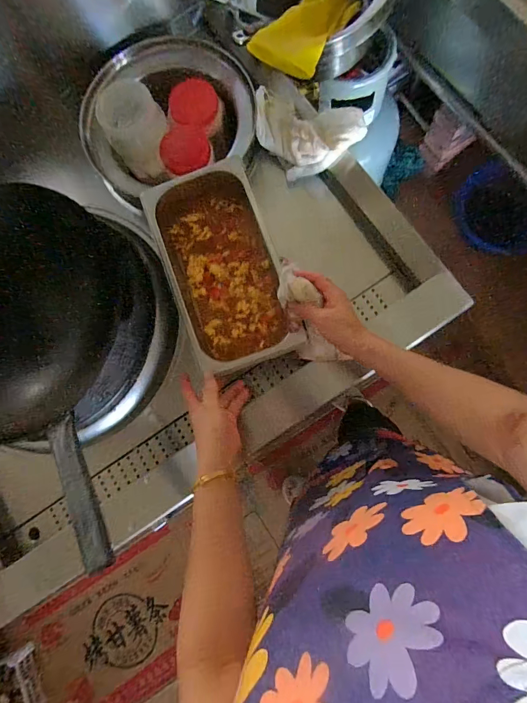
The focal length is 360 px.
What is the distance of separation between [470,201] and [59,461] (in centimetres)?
126.6

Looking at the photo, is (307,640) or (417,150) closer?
(307,640)

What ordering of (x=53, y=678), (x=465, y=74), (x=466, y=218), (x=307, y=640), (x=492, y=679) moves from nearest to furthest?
(x=492, y=679), (x=307, y=640), (x=465, y=74), (x=466, y=218), (x=53, y=678)

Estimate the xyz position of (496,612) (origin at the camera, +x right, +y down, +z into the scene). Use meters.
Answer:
(0.115, 0.129, 0.178)

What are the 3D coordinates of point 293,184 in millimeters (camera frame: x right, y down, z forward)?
(59, -331, 717)

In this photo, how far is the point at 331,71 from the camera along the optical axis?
79.4 centimetres

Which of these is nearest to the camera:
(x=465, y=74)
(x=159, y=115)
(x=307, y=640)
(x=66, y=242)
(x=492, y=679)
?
(x=492, y=679)

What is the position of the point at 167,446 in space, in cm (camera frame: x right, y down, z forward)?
(-17.6, 17.6, 66.6)

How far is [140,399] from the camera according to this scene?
0.658 m

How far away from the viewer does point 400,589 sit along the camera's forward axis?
221mm

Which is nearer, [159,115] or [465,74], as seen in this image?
[159,115]

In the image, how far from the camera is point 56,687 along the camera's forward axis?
4.279ft

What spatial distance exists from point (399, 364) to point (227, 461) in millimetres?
262

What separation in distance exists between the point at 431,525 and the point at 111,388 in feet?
1.739

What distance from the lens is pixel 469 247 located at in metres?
1.175

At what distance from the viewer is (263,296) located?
605 millimetres

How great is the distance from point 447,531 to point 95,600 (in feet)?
5.434

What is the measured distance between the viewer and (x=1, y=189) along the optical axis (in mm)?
564

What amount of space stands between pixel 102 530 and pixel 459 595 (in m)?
0.397

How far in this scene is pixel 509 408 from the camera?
1.212 feet

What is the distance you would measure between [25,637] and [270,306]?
161.8cm

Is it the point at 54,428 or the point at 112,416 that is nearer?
the point at 54,428

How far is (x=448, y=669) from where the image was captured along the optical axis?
17.2 cm
